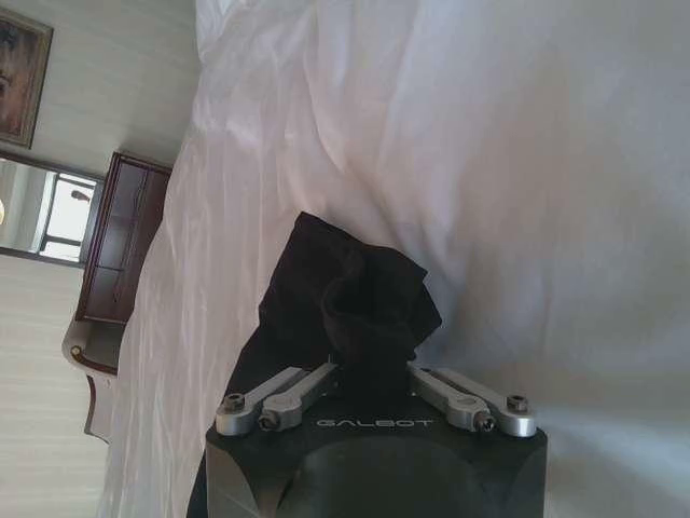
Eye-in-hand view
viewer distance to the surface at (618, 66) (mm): 133
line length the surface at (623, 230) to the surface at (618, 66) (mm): 54
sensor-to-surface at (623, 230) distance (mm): 125
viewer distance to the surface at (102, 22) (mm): 2809
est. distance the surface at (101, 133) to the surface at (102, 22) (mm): 723
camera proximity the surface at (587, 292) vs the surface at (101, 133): surface at (587, 292)
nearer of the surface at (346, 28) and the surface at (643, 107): surface at (643, 107)
